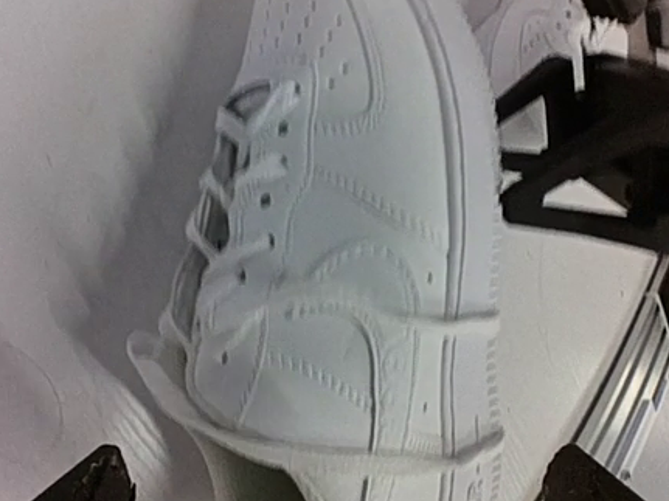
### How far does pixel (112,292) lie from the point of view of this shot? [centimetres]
~19.5 cm

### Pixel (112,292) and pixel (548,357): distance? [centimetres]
~29.6 cm

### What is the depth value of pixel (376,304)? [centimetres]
~14.9 cm

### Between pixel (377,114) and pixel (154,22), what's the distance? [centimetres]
~12.9 cm

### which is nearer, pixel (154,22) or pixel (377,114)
pixel (377,114)

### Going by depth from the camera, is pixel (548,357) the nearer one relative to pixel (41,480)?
no

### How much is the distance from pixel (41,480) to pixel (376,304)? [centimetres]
~14.4 cm

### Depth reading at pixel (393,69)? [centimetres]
~15.7 cm

